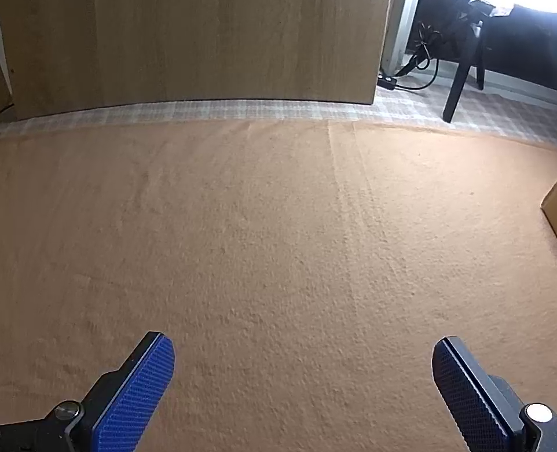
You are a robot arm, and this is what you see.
[request] Distance of the tan cloth @ <273, 247> from the lens in centimetres? Roughly is fine.
[reply] 31
